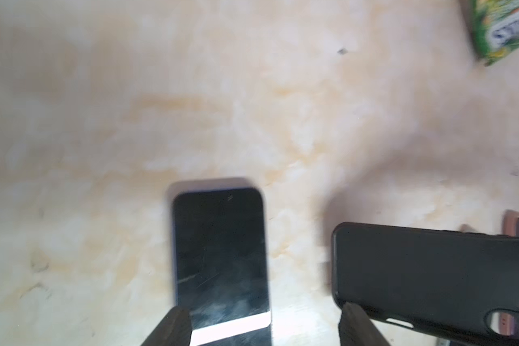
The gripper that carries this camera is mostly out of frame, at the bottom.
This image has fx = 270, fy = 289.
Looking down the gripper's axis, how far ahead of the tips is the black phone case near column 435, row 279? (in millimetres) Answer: Looks like 79 millimetres.
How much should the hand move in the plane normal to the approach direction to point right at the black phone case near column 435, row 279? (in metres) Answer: Shift 0.127 metres to the right and 0.069 metres down.
